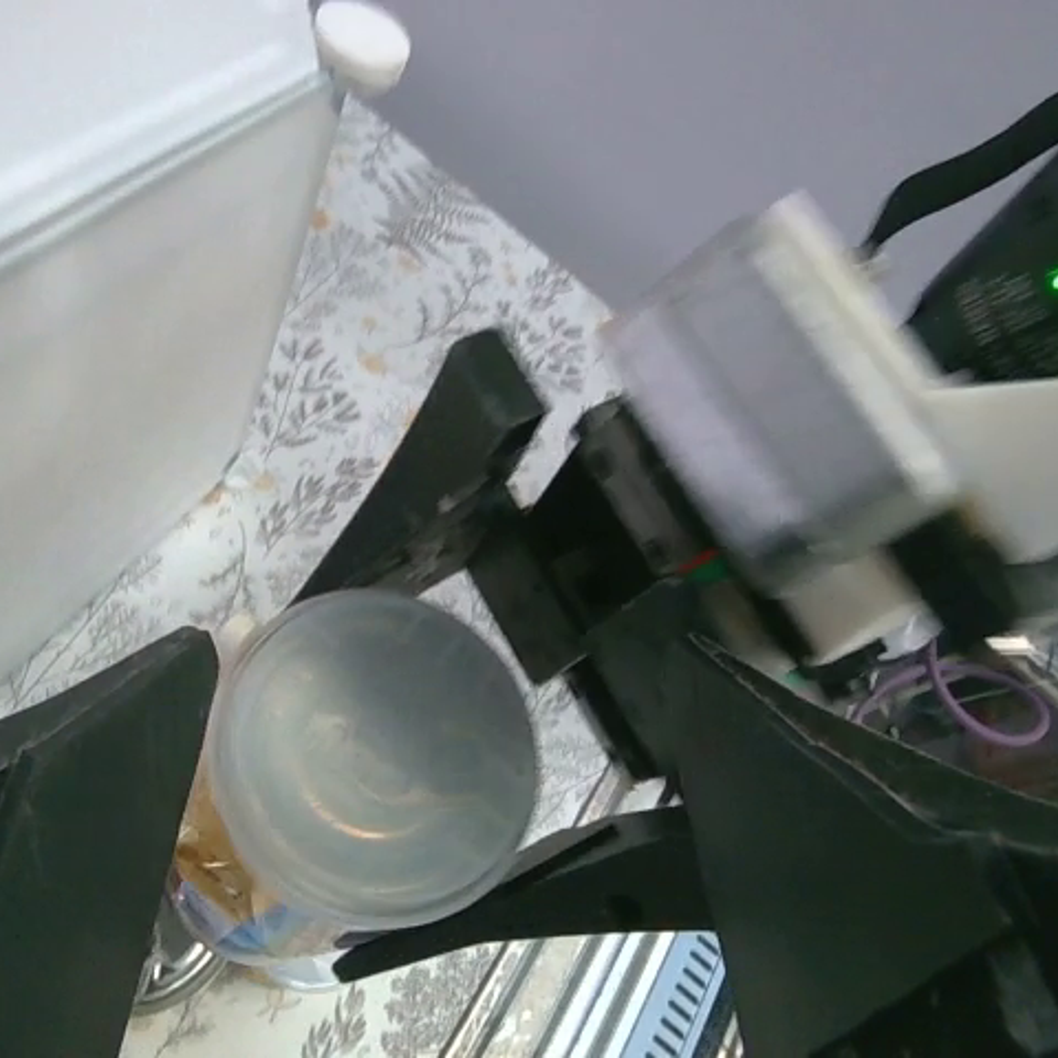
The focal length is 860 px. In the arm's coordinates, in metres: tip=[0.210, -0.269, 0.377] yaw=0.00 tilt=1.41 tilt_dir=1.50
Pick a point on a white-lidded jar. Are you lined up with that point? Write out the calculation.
White-lidded jar: pixel (364, 792)
Where the gripper would land if it went straight down: (381, 696)
Offset right in the image: about -0.003 m
Offset up in the image: about -0.020 m
Image right, in the arm's axes = (cos(yaw), sin(yaw)) = (cos(0.00), sin(0.00)) = (1.000, 0.000)
Image up, in the arm's axes = (-sin(yaw), cos(yaw)) = (0.000, 1.000)
Move = offset right * image right + offset up * image up = -0.003 * (1.000, 0.000) + (-0.020) * (0.000, 1.000) = (-0.003, -0.020) m
Target = tip + move = (0.210, -0.269) + (-0.003, -0.020) = (0.207, -0.289) m
Length of the move = sqrt((-0.003)^2 + (-0.020)^2) = 0.02022 m
Lined up (within 0.02 m)? 0.02022 >= 0.02, so no
